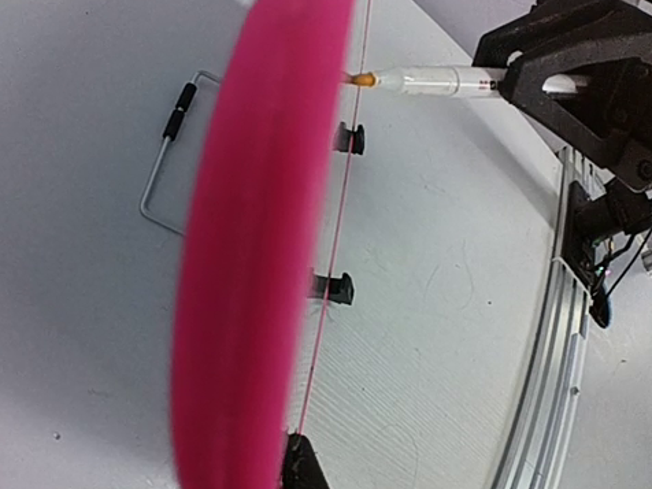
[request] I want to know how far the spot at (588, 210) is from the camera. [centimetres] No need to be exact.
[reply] 65 centimetres
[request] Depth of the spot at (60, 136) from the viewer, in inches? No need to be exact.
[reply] 12 inches
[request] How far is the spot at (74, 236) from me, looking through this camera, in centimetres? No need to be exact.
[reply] 28 centimetres
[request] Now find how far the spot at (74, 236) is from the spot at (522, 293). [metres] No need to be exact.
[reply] 0.48 metres
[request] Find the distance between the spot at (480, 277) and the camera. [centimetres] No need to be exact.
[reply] 49 centimetres
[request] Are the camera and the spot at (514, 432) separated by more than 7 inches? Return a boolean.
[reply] true
